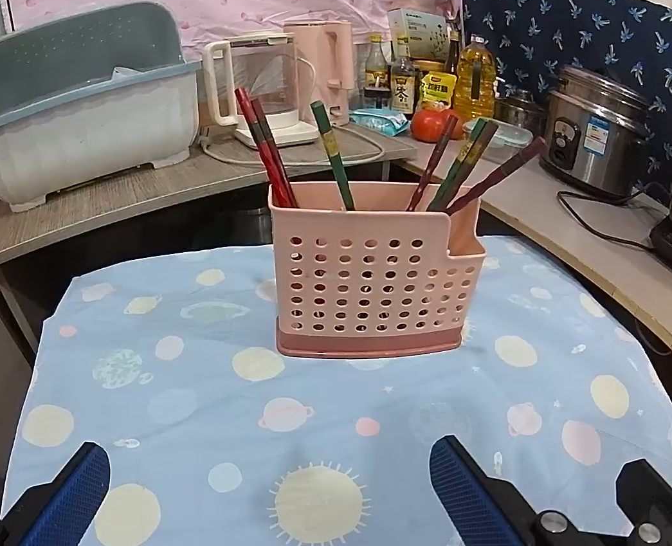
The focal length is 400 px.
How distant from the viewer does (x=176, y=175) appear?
1.947ft

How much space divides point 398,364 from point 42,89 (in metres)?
0.840

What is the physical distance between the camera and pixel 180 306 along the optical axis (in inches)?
16.18

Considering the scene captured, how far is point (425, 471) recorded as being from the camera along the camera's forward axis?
267mm

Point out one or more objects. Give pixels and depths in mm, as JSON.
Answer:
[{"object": "pink perforated utensil holder", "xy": [372, 275], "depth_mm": 322}, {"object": "blue planet-print tablecloth", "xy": [330, 423], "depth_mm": 300}, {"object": "grey-white dish drainer", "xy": [86, 121], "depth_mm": 489}]

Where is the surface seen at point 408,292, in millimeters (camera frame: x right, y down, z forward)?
(62, 16, 336)

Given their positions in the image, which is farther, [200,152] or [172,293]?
[200,152]

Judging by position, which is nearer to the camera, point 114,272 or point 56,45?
point 114,272

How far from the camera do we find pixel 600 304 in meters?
0.478

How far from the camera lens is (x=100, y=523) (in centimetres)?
20.0

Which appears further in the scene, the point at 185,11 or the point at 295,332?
the point at 185,11

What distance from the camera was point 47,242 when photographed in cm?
44.8

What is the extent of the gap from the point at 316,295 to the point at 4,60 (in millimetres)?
720

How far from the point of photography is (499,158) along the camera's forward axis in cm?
79.6

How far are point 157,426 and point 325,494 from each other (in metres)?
0.147

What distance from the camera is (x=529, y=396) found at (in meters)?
0.332

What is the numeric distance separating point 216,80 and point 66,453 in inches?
26.19

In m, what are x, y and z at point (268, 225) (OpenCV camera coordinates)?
(-0.137, -0.100, 0.809)
